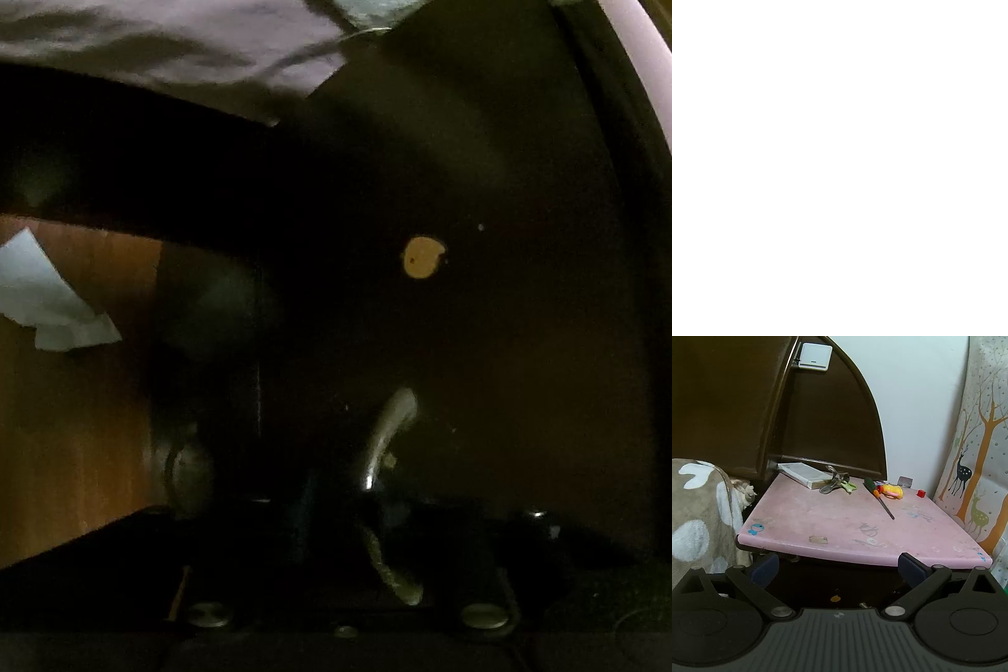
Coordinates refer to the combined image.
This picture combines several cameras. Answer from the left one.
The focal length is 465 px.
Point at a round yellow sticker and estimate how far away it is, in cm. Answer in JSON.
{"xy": [424, 256], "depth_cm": 17.0}
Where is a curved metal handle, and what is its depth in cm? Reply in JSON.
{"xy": [391, 422], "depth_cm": 17.0}
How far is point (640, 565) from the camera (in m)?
0.064
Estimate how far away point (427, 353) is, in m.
0.165
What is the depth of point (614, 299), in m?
0.112
